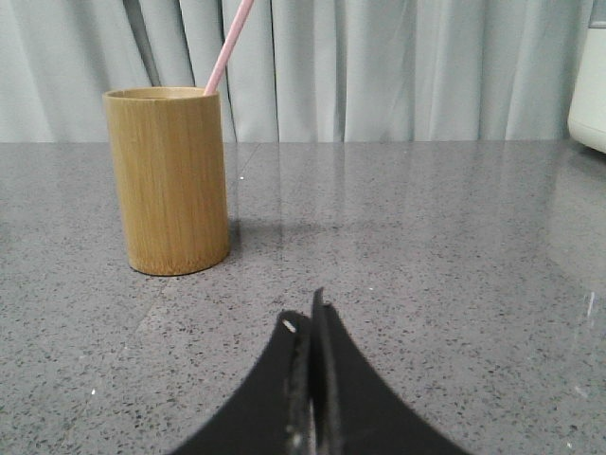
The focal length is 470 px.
The true width of the bamboo cylinder is 7.6 centimetres.
Of the two, the white appliance and the chopstick, the farther is the white appliance.
The physical length of the bamboo cylinder comes to roughly 14.9 centimetres.
The bamboo cylinder at (171, 181) lies at a distance from the chopstick at (229, 45) of about 10.3 centimetres.
